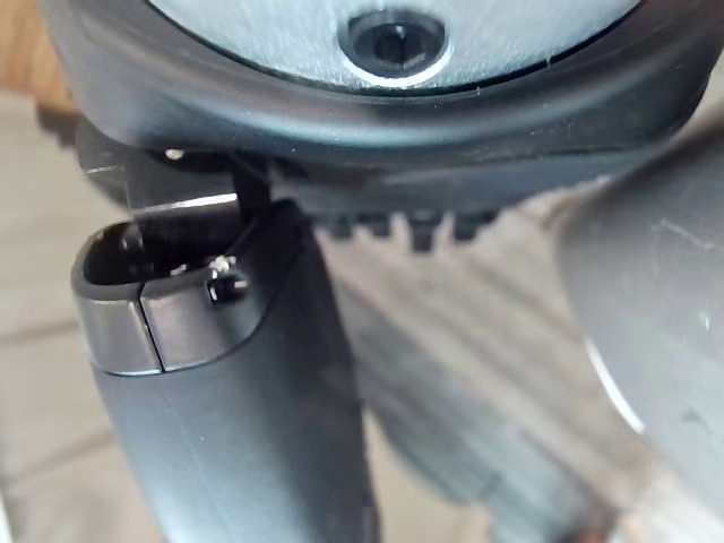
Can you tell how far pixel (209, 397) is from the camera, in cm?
5.7 centimetres
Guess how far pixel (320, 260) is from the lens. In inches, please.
2.9 inches
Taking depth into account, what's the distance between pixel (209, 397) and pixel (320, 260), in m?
0.033 metres
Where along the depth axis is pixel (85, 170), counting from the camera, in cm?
6.1 centimetres
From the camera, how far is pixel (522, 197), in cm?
7.3 centimetres
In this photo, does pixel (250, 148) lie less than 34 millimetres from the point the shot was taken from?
No
